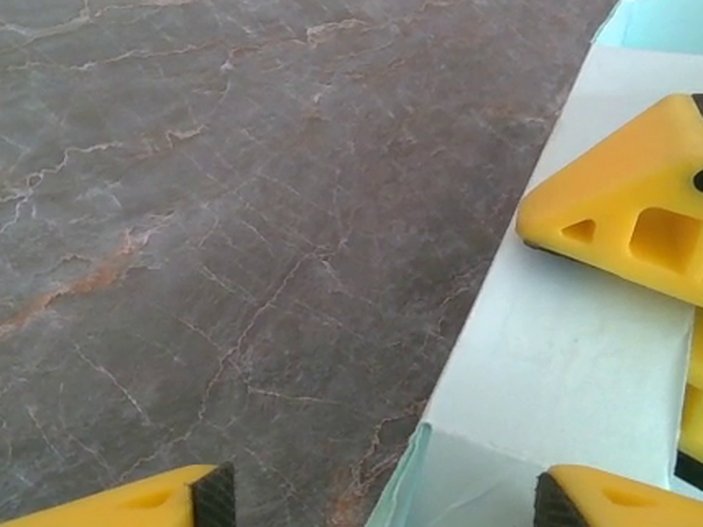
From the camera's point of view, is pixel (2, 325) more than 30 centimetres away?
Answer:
No
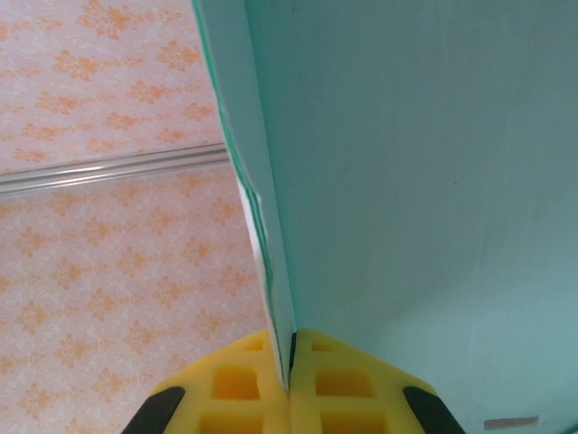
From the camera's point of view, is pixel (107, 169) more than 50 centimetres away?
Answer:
Yes
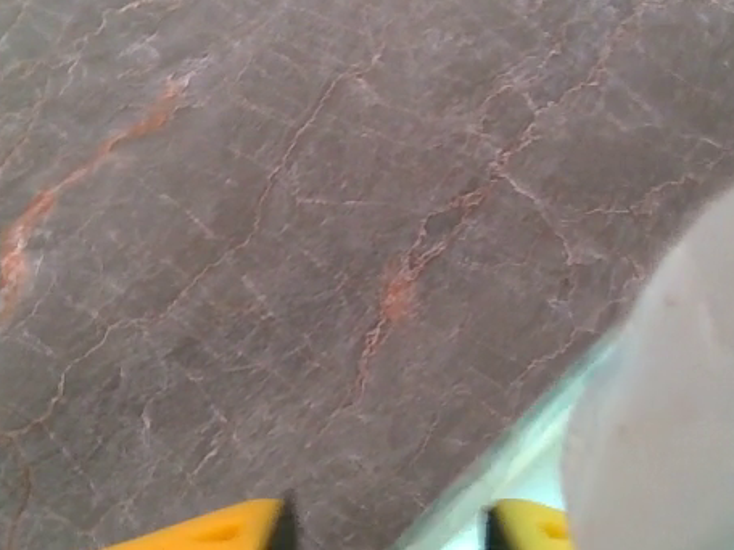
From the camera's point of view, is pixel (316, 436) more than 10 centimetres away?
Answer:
Yes
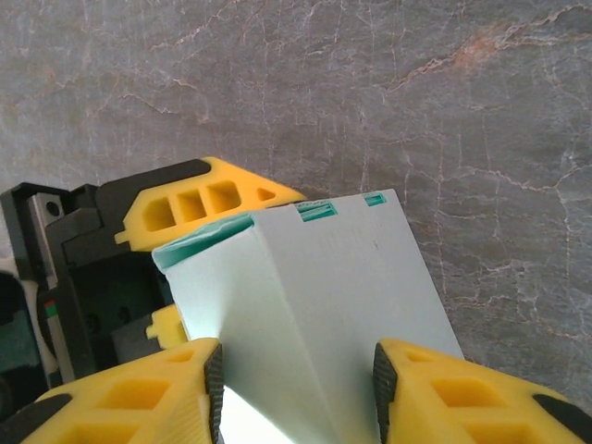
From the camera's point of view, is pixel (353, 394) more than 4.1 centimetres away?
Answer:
Yes
